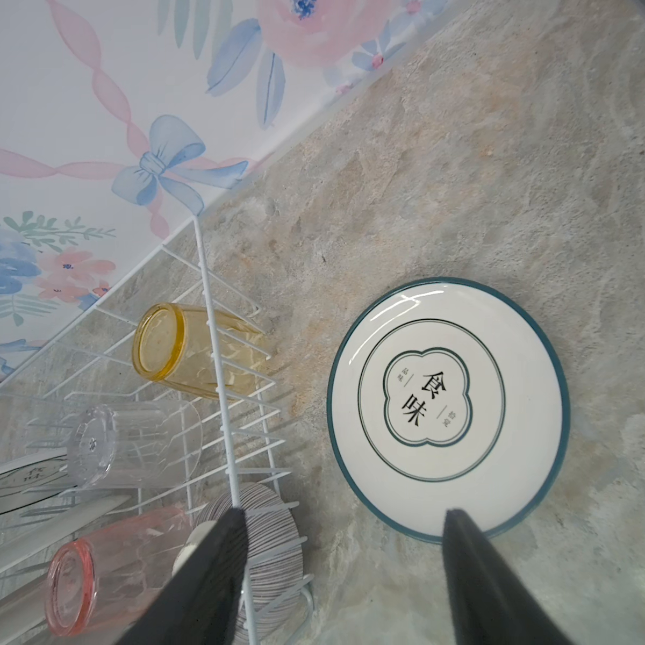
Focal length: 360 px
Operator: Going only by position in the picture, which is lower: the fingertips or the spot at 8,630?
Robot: the spot at 8,630
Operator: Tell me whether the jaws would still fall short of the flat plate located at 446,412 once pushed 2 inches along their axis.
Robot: yes
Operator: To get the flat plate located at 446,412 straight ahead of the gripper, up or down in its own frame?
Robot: down
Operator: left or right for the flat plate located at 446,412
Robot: right
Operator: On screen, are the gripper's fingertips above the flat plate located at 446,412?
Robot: no
